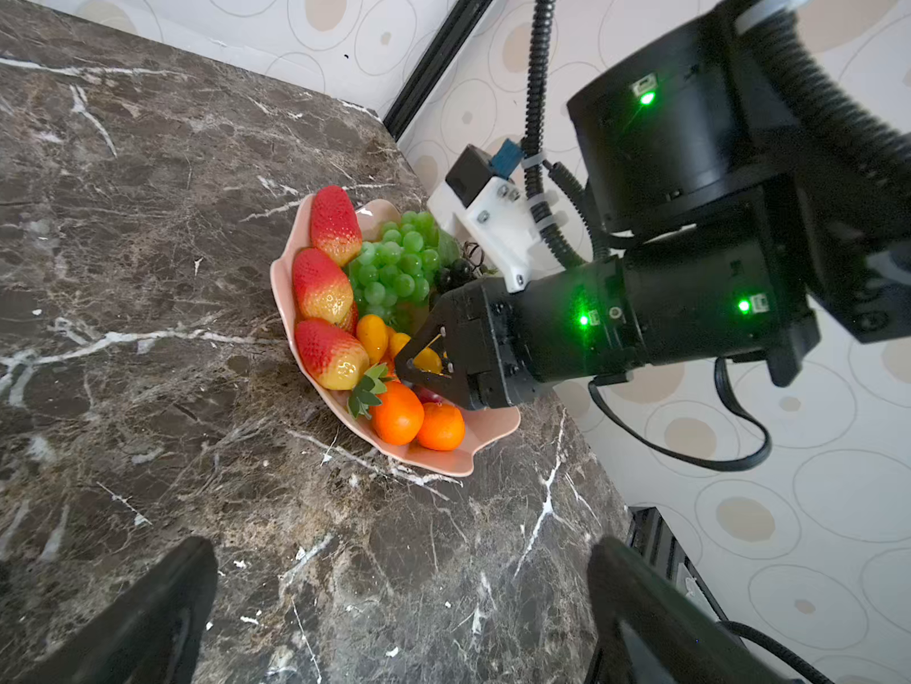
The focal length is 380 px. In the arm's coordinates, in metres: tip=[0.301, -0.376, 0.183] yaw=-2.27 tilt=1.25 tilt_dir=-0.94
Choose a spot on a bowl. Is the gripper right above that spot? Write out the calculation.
Bowl: pixel (444, 465)
Going straight down, the gripper lands at: (204, 631)
Gap right in the image ≈ 0.116 m
Gap up in the image ≈ 0.089 m
Image right, in the arm's axes = (cos(yaw), sin(yaw)) = (cos(-2.27), sin(-2.27)) = (-0.644, -0.765)
Image up, in the arm's axes = (-sin(yaw), cos(yaw)) = (0.765, -0.644)
Move = gap right × image right + gap up × image up = 0.116 × (-0.644, -0.765) + 0.089 × (0.765, -0.644) = (-0.007, -0.146) m
New position = tip + move = (0.301, -0.376) + (-0.007, -0.146) = (0.294, -0.522) m
Distance to move = √((-0.007)² + (-0.146)²) = 0.146 m
Lined up (within 0.02 m)? 0.146 ≥ 0.02, so no
